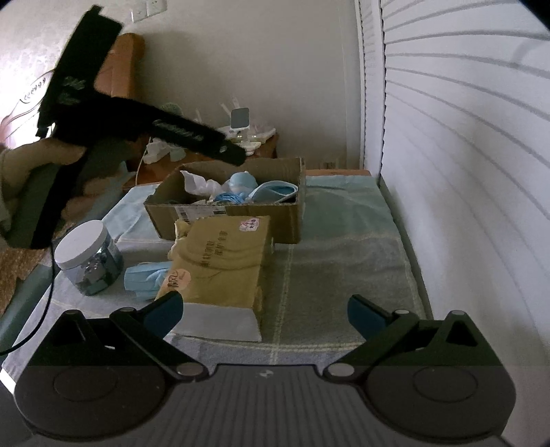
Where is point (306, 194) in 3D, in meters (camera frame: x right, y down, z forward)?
(0.066, -0.070, 0.425)

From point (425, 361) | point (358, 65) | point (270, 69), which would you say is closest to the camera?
point (425, 361)

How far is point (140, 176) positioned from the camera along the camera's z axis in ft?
2.592

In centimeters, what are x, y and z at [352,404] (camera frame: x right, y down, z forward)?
(1.7, 3.3, 4.1)

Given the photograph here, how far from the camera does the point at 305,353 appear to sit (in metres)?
0.216

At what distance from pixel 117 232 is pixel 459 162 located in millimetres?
524

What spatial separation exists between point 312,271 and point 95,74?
0.923 feet

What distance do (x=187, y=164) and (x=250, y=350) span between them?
1.125ft

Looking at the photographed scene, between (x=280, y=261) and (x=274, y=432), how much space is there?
27.8 cm

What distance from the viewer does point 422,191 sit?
27.3 cm

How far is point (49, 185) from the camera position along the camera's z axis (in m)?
0.136

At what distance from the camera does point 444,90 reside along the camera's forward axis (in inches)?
6.92

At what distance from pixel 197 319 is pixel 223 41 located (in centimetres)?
98.3

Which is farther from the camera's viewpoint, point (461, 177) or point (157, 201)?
point (157, 201)

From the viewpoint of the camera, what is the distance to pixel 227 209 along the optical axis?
316 millimetres

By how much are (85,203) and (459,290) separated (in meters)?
0.328

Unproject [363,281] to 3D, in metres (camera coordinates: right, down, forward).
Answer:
(0.106, 0.050, 0.265)

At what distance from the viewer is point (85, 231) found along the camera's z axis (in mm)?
313

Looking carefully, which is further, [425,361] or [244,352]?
[244,352]

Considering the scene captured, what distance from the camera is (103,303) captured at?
29.3cm

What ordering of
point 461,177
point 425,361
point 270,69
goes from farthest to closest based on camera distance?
point 270,69
point 461,177
point 425,361

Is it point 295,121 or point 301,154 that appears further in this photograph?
point 301,154

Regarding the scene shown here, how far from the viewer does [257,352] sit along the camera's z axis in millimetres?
224
